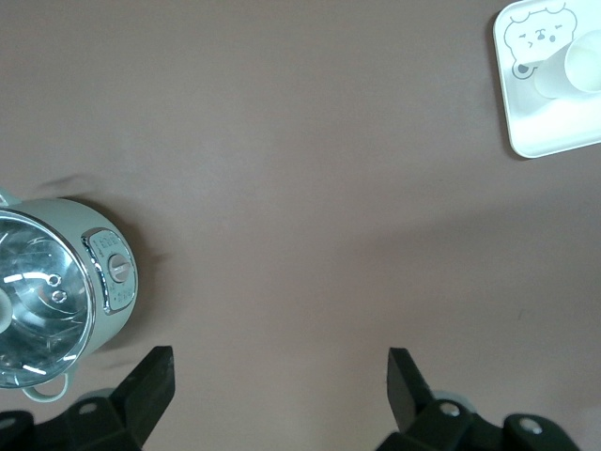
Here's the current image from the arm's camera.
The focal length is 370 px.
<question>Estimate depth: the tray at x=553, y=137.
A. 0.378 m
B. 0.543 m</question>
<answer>B</answer>
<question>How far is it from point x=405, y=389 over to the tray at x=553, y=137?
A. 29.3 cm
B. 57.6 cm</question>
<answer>B</answer>
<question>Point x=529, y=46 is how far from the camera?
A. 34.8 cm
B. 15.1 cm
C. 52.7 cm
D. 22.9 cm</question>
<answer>C</answer>
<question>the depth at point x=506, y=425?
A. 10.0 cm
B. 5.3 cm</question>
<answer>A</answer>
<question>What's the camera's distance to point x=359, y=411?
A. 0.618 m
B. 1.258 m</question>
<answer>A</answer>
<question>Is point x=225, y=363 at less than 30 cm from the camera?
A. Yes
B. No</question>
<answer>B</answer>
